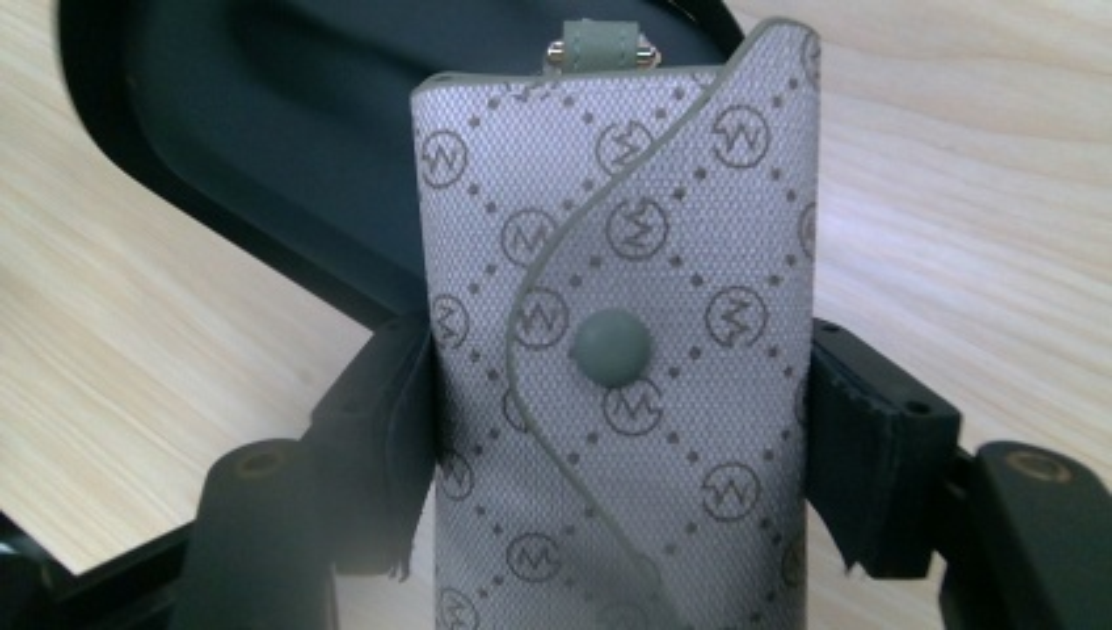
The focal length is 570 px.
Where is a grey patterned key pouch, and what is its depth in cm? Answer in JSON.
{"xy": [620, 182], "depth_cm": 7.7}
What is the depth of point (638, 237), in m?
0.078
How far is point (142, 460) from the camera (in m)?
0.262
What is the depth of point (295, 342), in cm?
24.1
